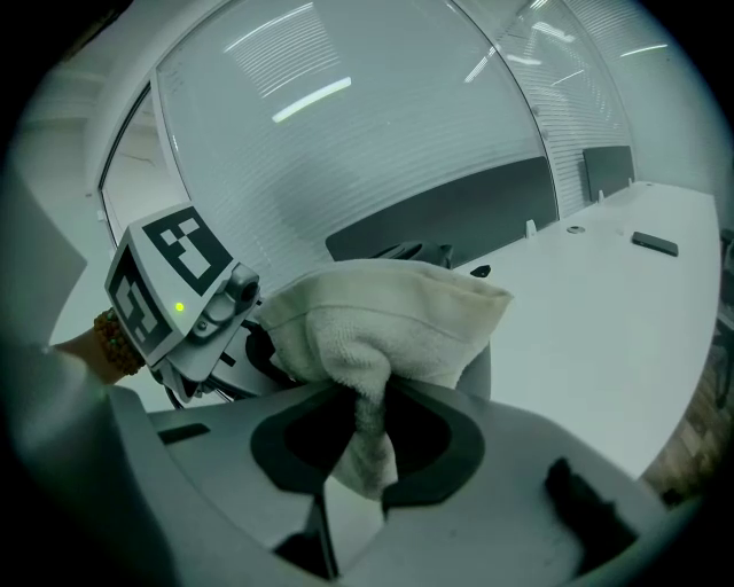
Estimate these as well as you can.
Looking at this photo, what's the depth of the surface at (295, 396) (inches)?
Depth: 2.6 inches.
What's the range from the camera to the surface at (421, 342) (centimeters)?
That's 9.4 centimeters.
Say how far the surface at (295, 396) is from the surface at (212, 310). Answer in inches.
I'd say 3.4 inches.
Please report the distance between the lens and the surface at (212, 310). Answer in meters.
0.094 meters, roughly.
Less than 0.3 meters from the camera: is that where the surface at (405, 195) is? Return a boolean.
false
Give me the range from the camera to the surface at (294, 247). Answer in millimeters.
512 millimeters, roughly.
